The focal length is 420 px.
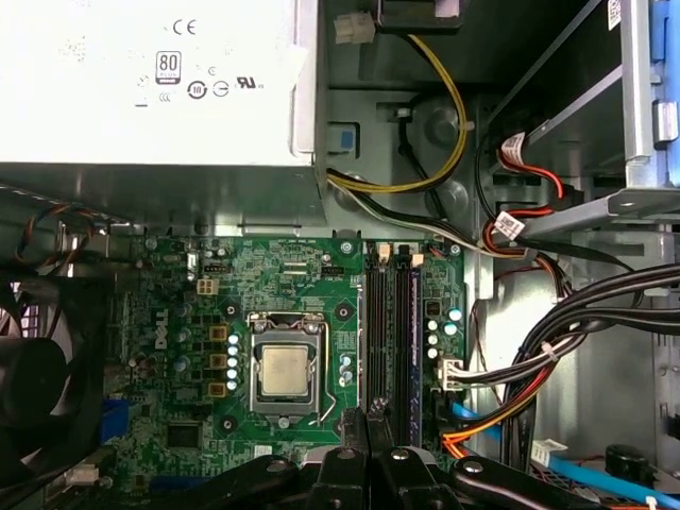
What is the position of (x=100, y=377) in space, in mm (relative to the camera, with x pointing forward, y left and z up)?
(228, 131, -65)

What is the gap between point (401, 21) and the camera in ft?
0.487

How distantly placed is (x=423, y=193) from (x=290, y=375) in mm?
153

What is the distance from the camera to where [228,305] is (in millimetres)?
280

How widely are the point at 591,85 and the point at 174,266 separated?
0.254 m

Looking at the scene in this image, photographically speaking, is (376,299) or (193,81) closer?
(193,81)

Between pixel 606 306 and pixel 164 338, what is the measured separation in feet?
0.865

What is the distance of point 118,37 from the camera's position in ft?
0.476

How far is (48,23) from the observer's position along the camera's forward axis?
0.477ft

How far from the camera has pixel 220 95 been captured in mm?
144

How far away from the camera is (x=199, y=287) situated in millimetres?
275

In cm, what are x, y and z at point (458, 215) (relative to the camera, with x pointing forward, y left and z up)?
(29.3, -8.2, 3.1)

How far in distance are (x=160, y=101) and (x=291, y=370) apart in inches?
7.17

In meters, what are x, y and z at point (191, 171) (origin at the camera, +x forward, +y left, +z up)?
(0.153, 0.054, 0.032)

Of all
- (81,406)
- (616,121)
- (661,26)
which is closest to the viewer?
(661,26)

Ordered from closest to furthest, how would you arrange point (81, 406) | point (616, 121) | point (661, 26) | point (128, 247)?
point (661, 26) < point (616, 121) < point (81, 406) < point (128, 247)

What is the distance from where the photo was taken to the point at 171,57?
0.145 meters

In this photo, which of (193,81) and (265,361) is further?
(265,361)

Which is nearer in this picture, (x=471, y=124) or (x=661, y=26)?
(x=661, y=26)

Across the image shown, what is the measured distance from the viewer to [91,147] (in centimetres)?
14.3

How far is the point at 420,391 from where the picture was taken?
10.46 inches

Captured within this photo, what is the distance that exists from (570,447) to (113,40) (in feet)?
1.145

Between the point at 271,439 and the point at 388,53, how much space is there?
252 millimetres
